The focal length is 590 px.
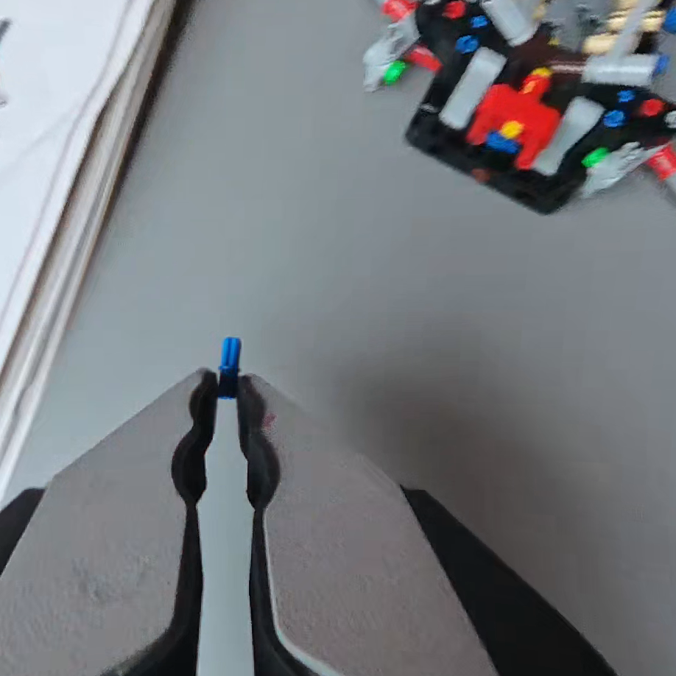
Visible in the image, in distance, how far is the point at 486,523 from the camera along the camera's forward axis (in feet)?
0.655

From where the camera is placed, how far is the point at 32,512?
8.0 cm

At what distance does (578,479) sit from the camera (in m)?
0.208

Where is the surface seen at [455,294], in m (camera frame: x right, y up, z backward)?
(0.036, 0.011, -0.213)

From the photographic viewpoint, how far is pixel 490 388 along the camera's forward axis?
20.9 cm

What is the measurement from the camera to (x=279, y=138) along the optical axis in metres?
0.213

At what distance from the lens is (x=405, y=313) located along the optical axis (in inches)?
8.22

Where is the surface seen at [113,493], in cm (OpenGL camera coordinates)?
(-3.6, -2.5, -8.6)

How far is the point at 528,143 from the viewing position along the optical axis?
20.0 cm

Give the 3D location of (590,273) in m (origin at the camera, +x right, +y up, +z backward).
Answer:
(0.080, 0.017, -0.222)

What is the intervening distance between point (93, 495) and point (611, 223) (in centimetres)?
19.7

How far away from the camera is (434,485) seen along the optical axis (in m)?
0.199

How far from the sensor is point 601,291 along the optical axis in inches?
8.70
